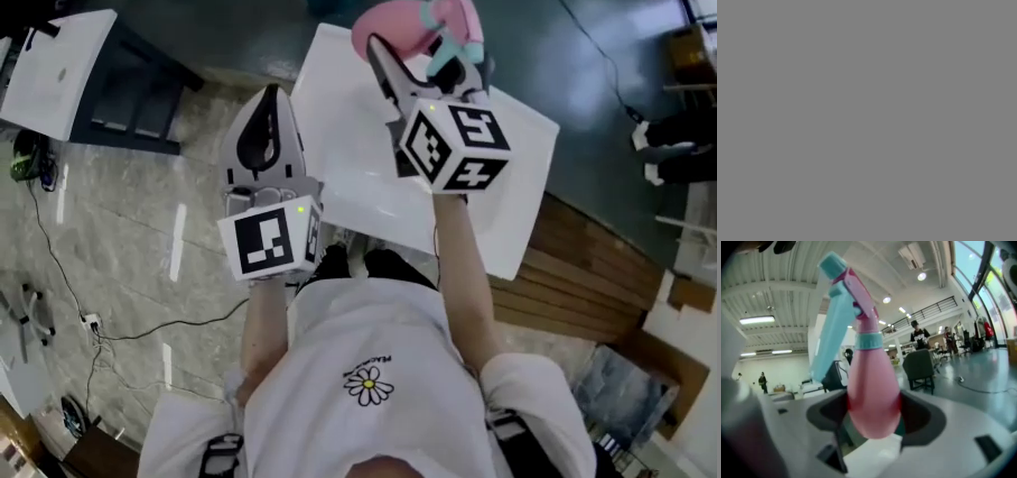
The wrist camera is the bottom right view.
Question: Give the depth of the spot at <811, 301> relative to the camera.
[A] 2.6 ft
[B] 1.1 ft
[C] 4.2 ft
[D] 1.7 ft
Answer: [C]

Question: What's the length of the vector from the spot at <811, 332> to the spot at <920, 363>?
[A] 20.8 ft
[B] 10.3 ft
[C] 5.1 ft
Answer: [B]

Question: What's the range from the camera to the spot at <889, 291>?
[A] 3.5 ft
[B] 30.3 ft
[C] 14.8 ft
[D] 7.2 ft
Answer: [C]

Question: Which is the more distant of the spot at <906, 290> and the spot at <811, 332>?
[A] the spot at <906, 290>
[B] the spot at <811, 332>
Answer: [A]

